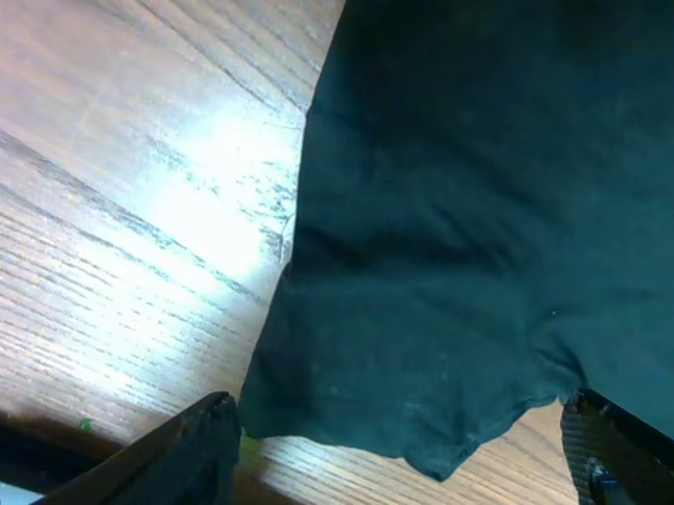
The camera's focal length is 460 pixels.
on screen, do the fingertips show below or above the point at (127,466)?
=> Above
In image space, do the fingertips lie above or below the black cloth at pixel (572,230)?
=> Below
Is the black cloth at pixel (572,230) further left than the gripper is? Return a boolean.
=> False
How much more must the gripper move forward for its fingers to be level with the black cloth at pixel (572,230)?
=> 12 cm
